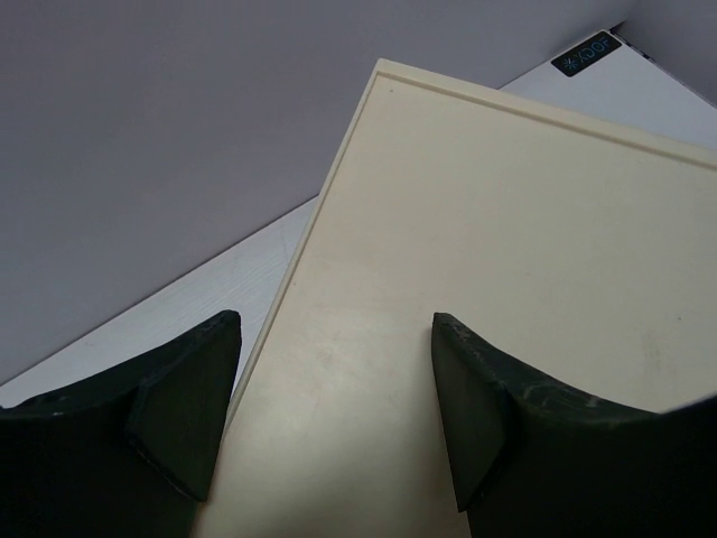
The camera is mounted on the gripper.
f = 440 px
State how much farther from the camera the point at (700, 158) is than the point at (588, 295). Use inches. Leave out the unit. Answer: 1.0
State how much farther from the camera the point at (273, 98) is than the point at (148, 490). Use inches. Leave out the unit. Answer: 9.0
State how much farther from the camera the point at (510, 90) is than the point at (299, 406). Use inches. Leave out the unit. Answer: 15.4
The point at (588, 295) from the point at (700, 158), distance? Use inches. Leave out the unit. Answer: 3.4
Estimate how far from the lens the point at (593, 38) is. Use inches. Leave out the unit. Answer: 22.5
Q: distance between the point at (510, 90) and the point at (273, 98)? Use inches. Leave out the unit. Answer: 13.4
